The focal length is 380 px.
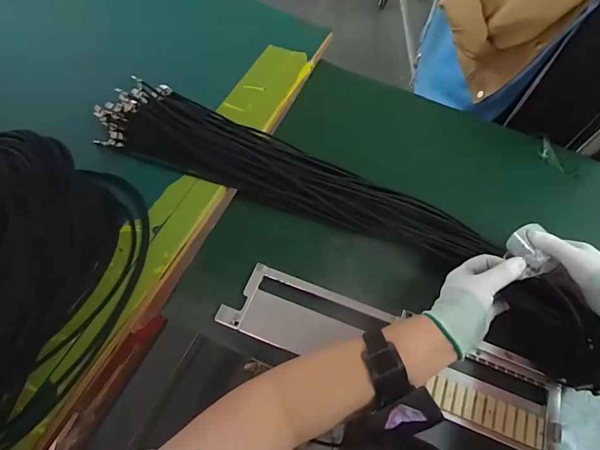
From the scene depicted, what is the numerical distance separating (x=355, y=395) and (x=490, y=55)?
621 millimetres

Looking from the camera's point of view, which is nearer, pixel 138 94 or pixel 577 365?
pixel 577 365

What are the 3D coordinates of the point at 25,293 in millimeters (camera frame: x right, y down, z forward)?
(-288, 72, 407)

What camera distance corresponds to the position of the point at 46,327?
1.417 ft

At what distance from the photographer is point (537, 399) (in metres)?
0.44

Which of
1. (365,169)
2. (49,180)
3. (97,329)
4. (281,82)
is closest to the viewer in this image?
(49,180)

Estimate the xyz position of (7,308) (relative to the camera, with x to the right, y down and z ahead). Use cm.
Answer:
(-30.4, 8.7, 40.4)

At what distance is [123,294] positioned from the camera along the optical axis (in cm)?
47.3

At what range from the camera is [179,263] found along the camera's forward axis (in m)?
0.50

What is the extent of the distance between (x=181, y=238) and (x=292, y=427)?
27.2 centimetres

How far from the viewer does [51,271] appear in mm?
416

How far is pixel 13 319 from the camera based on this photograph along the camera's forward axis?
40.9 centimetres

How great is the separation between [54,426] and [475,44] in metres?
0.82

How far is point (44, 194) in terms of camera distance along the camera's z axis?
40.4 cm

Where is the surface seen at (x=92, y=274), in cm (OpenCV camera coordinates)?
(-25.9, 6.2, 48.3)

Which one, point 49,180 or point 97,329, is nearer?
point 49,180

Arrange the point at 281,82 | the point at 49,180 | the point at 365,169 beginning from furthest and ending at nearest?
1. the point at 365,169
2. the point at 281,82
3. the point at 49,180

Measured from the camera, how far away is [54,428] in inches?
16.44

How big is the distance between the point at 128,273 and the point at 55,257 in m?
0.09

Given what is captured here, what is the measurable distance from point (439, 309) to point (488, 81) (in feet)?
1.76

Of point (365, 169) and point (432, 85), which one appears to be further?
point (432, 85)

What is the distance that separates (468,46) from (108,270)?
68.5cm

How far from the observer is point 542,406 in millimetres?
435
